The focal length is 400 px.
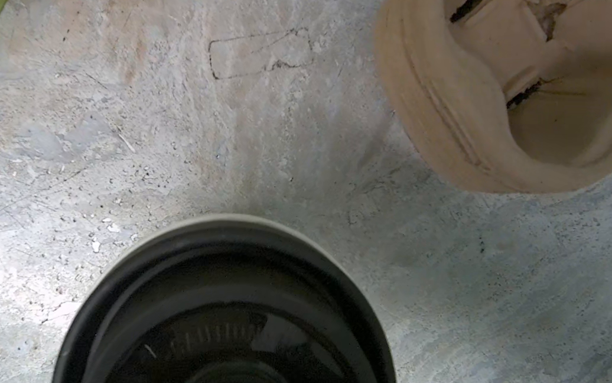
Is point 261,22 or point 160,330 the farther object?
point 261,22

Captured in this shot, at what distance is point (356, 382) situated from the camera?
0.309ft

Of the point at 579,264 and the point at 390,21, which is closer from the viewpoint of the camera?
the point at 390,21

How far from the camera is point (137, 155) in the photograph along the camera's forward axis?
0.651 ft

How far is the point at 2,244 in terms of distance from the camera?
0.585 ft

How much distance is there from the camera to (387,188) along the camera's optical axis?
23.9 centimetres

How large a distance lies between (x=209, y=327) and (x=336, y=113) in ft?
0.538

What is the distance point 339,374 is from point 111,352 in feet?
0.169

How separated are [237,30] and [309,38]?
39mm

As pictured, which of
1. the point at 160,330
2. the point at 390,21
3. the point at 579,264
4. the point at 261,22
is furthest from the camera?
the point at 579,264

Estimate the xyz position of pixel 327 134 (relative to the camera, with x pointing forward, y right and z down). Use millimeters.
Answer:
(228, 10, -29)

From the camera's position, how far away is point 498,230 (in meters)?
0.258

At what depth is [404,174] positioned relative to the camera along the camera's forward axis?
0.241 meters

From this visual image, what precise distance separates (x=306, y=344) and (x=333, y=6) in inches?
7.31

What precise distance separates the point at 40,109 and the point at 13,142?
2.1cm

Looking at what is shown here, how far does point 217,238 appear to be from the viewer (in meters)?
0.098

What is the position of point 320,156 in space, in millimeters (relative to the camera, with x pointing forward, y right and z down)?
(227, 6, -17)

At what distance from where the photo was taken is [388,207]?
0.783 feet

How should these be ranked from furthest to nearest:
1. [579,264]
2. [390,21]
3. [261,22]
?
[579,264] > [261,22] > [390,21]

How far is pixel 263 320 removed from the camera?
8.7cm

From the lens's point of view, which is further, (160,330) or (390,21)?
(390,21)

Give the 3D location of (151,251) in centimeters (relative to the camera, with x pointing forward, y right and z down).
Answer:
(9.4, -3.9, 1.4)

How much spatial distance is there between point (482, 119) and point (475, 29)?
0.065 meters
